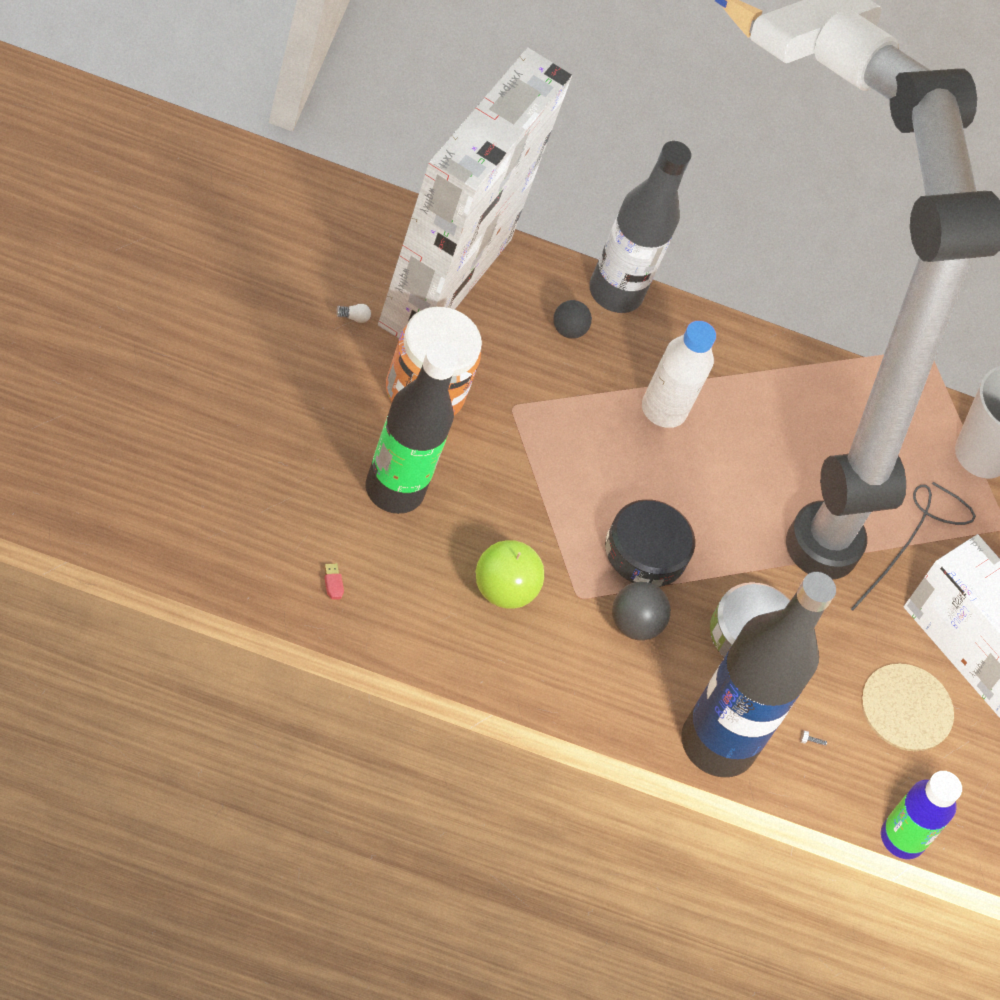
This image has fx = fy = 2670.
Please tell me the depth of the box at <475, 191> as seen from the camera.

approximately 8.2 feet

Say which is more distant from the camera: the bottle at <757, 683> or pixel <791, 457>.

pixel <791, 457>

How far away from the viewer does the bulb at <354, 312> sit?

approximately 8.9 feet

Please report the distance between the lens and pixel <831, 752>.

approximately 8.4 feet

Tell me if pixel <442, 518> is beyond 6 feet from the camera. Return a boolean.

true

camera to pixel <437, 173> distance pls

approximately 8.2 feet

